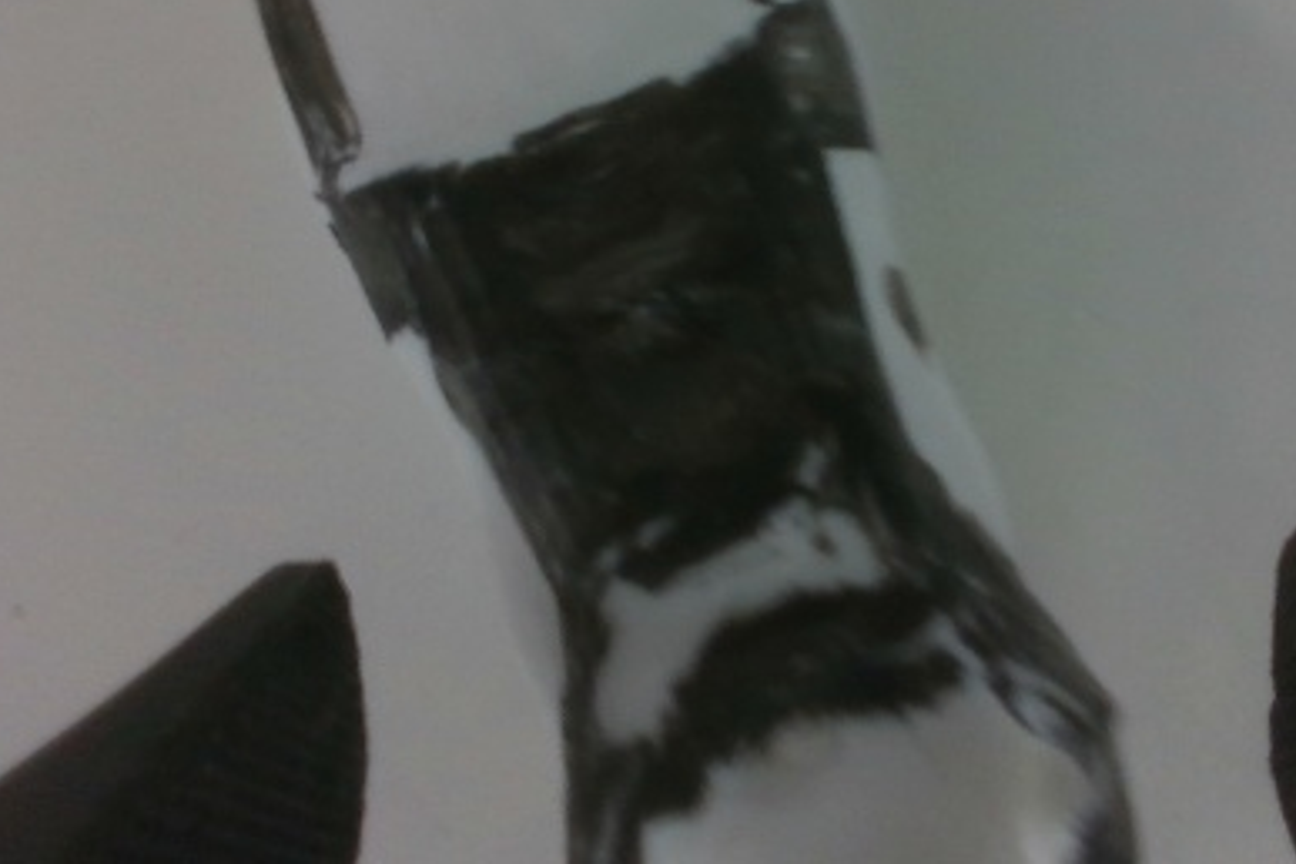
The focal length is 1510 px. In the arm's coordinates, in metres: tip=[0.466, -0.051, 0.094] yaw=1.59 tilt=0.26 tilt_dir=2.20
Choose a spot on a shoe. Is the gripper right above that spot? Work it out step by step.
Shoe: at (818, 591)
Where the gripper would land: (837, 656)
Offset right in the picture ≈ -0.001 m
Offset up in the picture ≈ 0.006 m
Picture right, in the arm's axes = (cos(yaw), sin(yaw)) = (cos(1.59), sin(1.59)) = (-0.019, 1.000)
Picture up, in the arm's axes = (-sin(yaw), cos(yaw)) = (-1.000, -0.019)
Move = offset right · picture right + offset up · picture up = -0.001 · (-0.019, 1.000) + 0.006 · (-1.000, -0.019) = (-0.006, -0.001) m
Target = tip + move = (0.466, -0.051) + (-0.006, -0.001) = (0.460, -0.052) m
Length of the move = √((-0.006)² + (-0.001)²) = 0.006 m
Lined up (within 0.02 m)? 0.006 < 0.02, so yes
